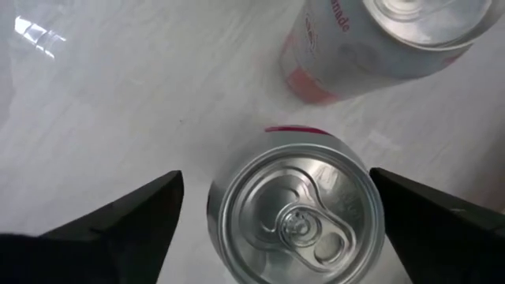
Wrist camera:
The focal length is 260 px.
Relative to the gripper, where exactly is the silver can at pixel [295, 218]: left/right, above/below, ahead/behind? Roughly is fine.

1 centimeter right; 1 centimeter down; 1 centimeter back

